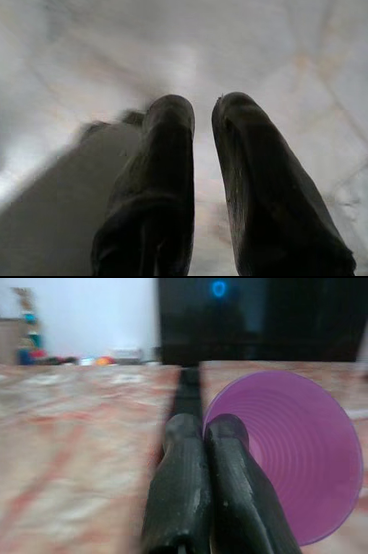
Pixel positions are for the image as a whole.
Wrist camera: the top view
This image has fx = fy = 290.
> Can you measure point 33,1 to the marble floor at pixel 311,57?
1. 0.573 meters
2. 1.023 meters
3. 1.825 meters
1
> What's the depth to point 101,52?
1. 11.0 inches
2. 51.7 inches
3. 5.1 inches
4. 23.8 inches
4
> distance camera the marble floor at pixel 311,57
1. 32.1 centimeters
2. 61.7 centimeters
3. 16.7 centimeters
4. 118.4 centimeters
2
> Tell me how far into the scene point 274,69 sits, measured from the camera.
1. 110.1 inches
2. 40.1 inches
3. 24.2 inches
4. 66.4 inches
3
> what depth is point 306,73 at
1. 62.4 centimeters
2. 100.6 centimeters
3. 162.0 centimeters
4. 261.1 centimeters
1
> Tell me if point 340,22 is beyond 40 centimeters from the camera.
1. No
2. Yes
2
